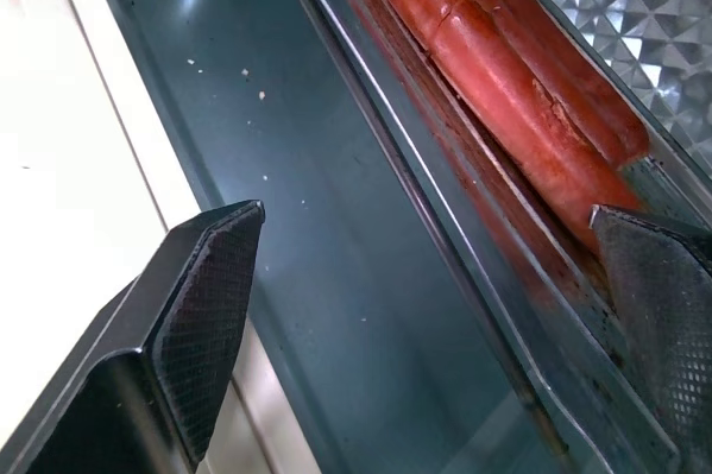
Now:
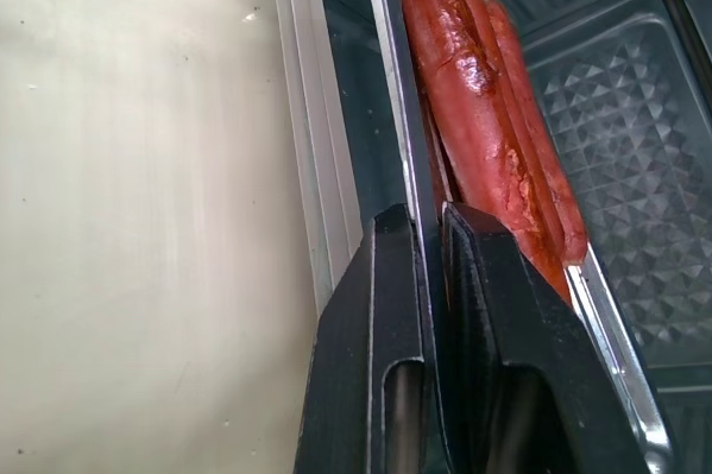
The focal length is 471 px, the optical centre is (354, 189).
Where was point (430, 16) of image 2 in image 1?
moved
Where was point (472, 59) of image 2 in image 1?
moved
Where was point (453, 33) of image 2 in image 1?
moved
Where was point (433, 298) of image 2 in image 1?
on the gripper
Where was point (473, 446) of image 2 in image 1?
on the gripper
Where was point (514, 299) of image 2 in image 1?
on the gripper
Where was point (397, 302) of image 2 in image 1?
on the gripper
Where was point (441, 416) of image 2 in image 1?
on the gripper
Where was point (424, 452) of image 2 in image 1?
on the gripper
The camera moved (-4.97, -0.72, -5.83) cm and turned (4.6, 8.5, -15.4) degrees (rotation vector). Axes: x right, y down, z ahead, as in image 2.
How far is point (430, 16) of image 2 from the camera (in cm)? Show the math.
In image 1: it moved, so can't triangulate
Depth ≈ 11.3 cm
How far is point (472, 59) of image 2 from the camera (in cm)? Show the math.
In image 1: it moved, so can't triangulate
Depth ≈ 10.9 cm
